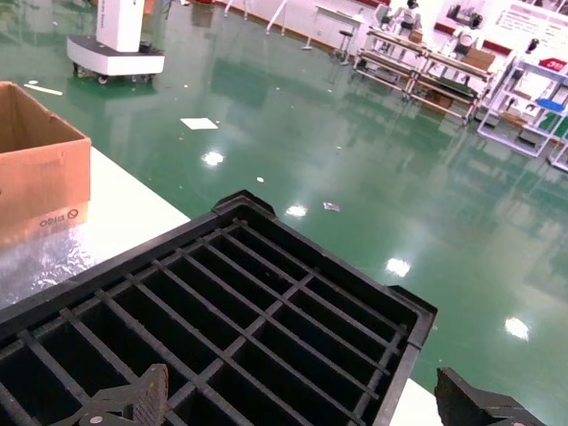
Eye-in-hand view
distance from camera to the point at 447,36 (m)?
About 5.716 meters.
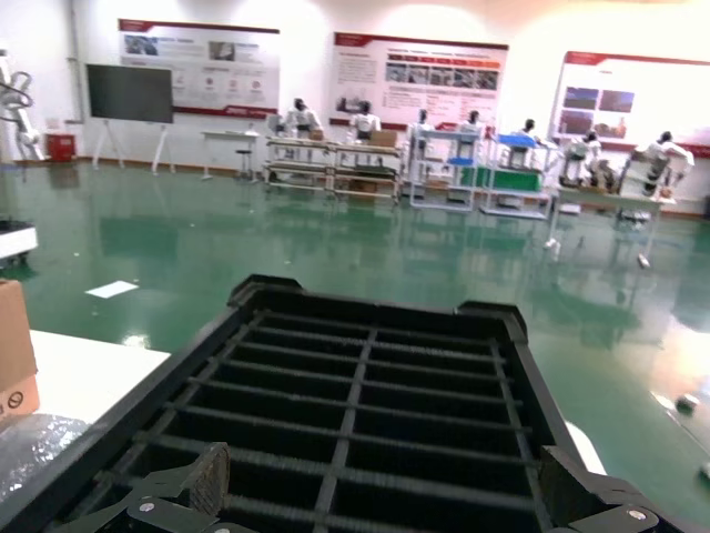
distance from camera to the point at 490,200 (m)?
About 6.085 meters.
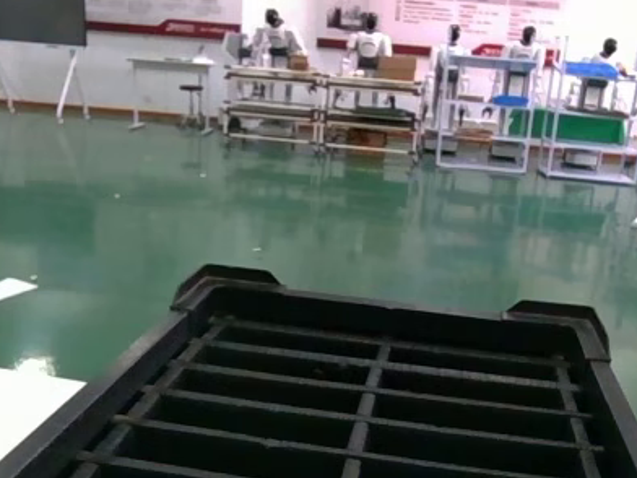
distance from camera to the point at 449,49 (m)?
About 5.899 meters.
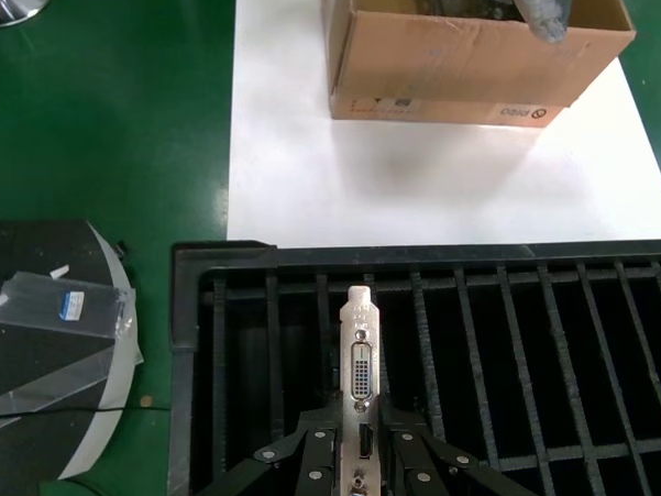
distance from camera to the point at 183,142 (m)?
About 1.233 meters.
